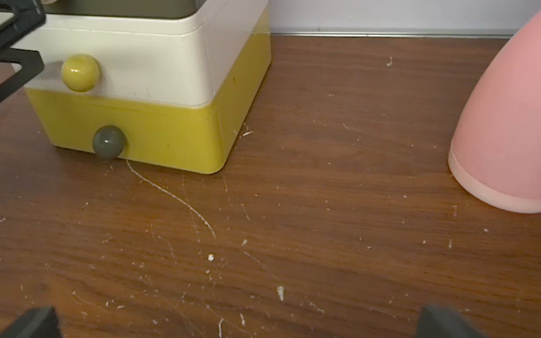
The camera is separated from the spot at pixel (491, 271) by 29.8 centimeters.
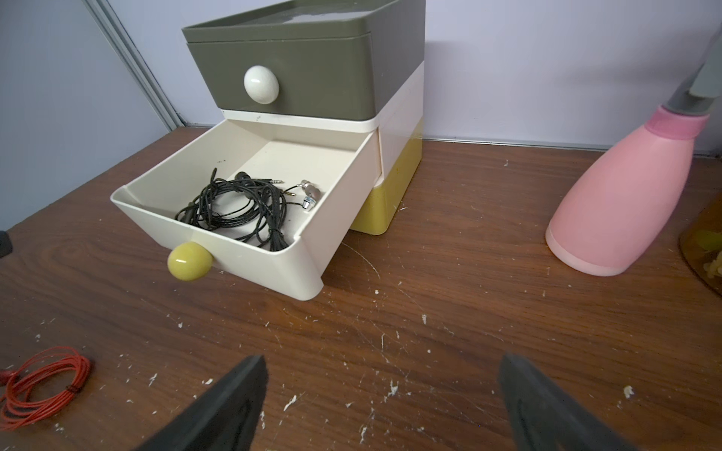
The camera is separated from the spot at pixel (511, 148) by 46.0 centimeters.
